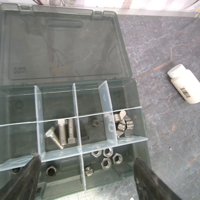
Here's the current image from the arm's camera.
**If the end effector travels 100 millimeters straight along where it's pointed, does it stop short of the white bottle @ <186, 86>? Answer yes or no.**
yes

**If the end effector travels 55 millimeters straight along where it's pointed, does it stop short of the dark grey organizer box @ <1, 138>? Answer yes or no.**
yes

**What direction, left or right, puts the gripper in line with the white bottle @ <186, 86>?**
Hmm, right.

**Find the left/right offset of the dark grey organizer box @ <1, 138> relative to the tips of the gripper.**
My estimate is 6.5 inches left.

